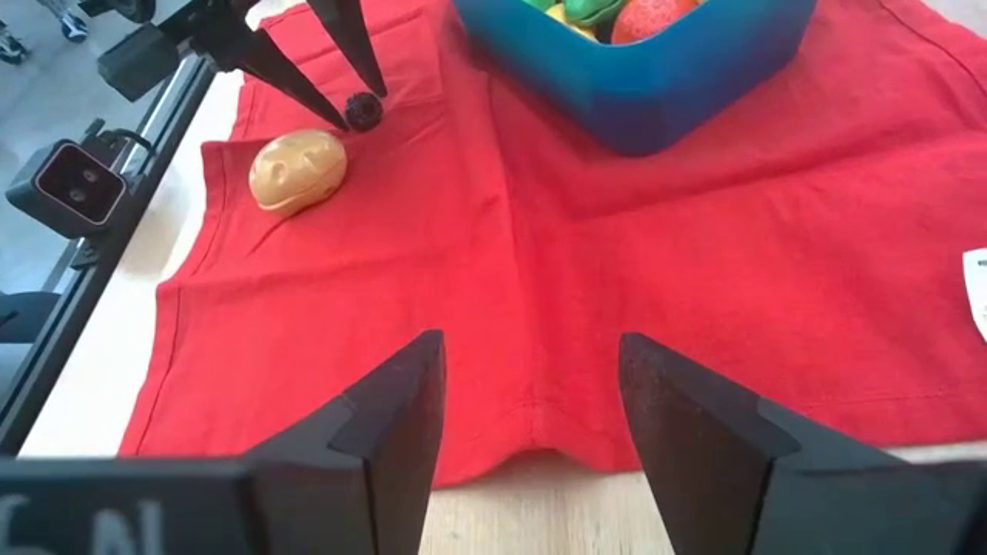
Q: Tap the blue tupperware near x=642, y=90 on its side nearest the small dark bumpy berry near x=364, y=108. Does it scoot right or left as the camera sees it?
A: Right.
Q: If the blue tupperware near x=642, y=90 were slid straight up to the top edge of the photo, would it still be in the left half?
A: No.
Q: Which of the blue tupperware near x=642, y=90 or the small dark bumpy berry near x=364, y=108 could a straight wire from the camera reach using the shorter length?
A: The blue tupperware.
